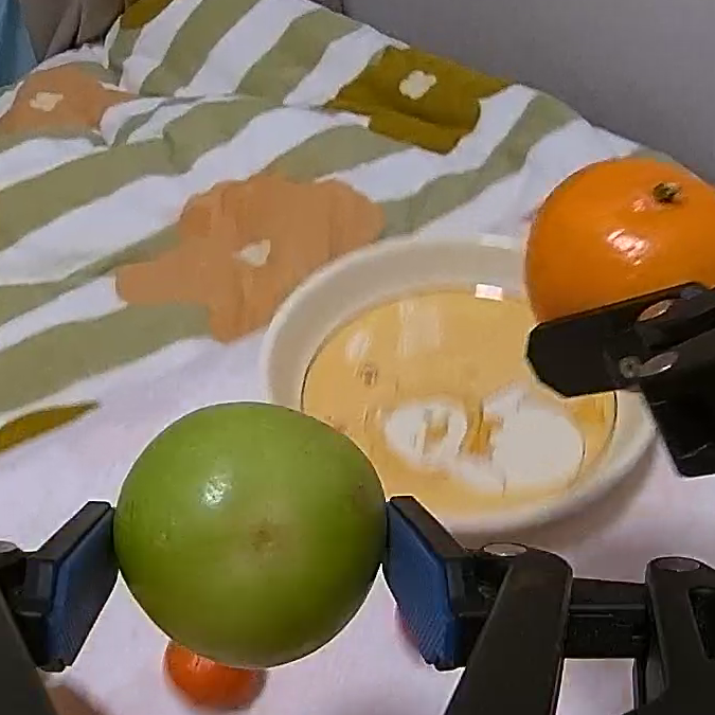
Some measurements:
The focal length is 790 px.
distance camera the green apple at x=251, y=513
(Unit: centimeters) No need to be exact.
about 13 centimeters

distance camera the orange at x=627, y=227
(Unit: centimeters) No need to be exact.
about 17 centimeters

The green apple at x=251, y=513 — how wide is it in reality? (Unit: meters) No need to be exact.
about 0.05 meters

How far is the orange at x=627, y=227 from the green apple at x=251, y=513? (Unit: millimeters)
about 108 millimeters

